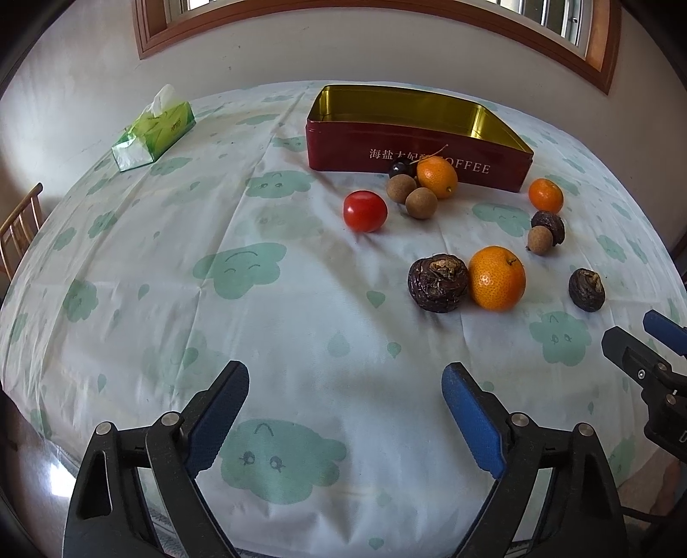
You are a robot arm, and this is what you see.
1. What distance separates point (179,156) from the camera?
280mm.
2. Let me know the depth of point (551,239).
168mm.
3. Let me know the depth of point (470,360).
135mm.
